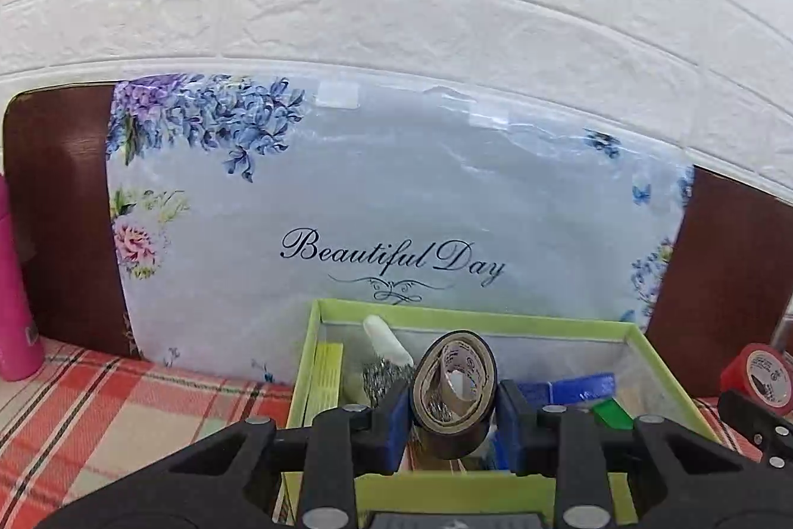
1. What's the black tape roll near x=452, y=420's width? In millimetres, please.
26
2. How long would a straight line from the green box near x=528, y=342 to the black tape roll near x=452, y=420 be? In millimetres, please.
241
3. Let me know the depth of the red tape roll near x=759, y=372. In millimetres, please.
194
